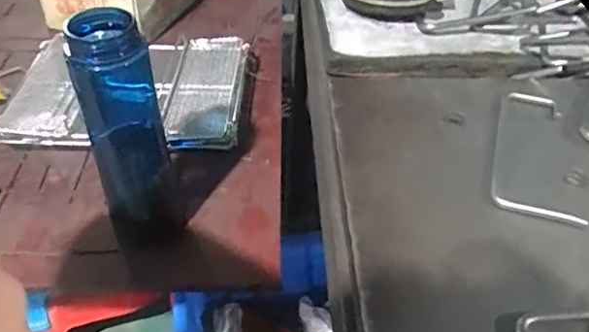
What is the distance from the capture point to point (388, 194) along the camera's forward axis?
1.113 feet

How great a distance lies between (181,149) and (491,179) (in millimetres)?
443

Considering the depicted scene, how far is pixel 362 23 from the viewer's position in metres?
0.481

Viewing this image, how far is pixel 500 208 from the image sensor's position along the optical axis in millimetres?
330

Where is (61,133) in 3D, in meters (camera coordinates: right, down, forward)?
(-0.294, -0.041, 0.708)

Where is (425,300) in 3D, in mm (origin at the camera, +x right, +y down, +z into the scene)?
(65, 67, 279)

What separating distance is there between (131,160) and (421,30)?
1.046 feet

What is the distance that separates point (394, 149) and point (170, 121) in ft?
1.371

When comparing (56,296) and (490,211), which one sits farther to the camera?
(56,296)

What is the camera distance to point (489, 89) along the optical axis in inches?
16.40

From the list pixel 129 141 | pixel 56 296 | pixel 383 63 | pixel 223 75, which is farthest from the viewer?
pixel 56 296

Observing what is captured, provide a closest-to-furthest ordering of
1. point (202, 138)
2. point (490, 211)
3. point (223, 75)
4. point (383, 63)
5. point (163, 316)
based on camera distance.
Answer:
point (490, 211) < point (383, 63) < point (202, 138) < point (223, 75) < point (163, 316)

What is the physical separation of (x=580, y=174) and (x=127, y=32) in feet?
1.208

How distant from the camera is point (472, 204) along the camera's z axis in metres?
0.333

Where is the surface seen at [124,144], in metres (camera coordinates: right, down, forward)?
(-0.176, -0.023, 0.580)

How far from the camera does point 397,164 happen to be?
1.176 ft

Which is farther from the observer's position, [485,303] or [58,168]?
[58,168]

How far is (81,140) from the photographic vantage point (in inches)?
28.10

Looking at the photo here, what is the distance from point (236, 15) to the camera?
991mm

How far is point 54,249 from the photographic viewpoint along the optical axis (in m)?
0.620

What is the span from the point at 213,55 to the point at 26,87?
256 mm

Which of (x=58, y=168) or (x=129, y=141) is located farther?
(x=58, y=168)

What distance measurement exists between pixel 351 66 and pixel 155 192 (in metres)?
0.258
